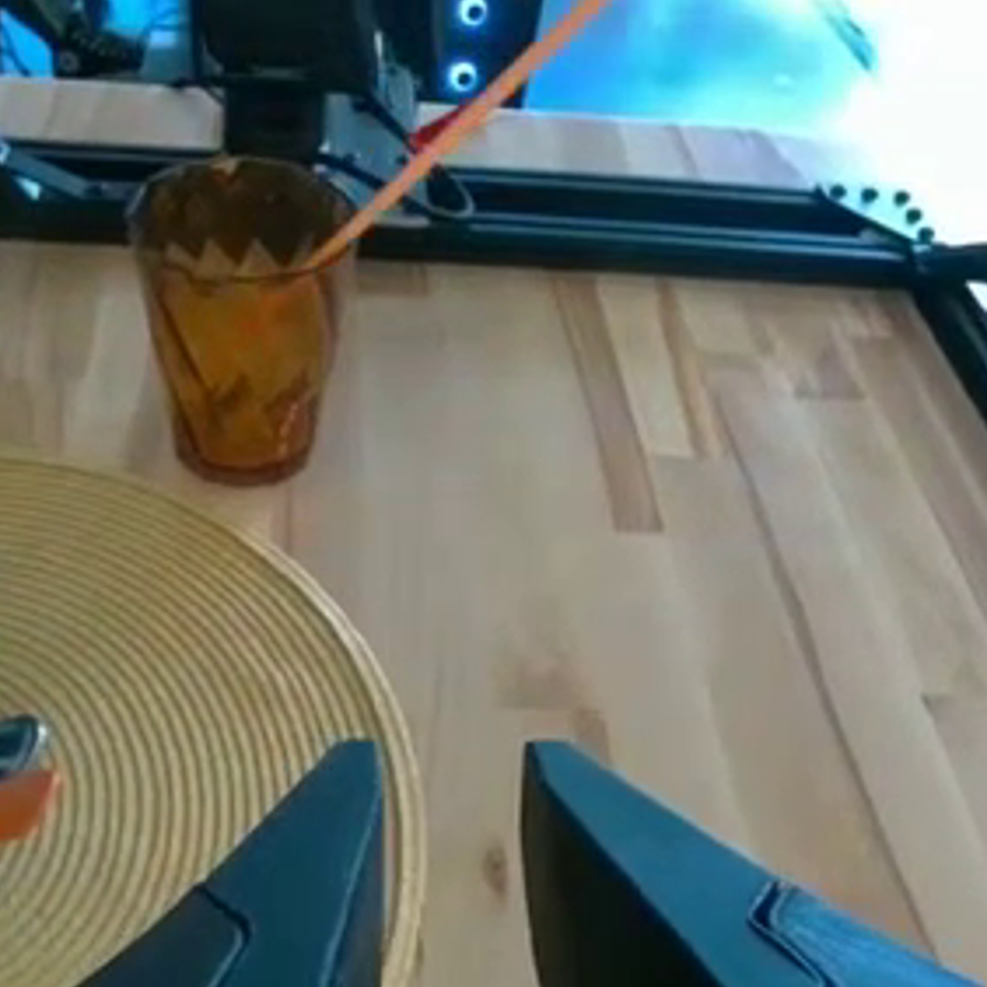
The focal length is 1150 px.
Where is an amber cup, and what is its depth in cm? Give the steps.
Position in the image: (229, 218)
Endpoints: (241, 159), (241, 481)
Size in pixels = 481 - 159 = 322 px
Real size ≈ 12.9 cm
Distance = focal length * real size / size in pixels = 1150 * 12.9 / 322 = 46.1 cm
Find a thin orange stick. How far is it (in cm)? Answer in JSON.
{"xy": [369, 215], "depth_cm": 42.9}
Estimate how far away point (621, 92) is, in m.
2.71
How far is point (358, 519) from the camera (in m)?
0.49
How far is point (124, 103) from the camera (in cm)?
70.2
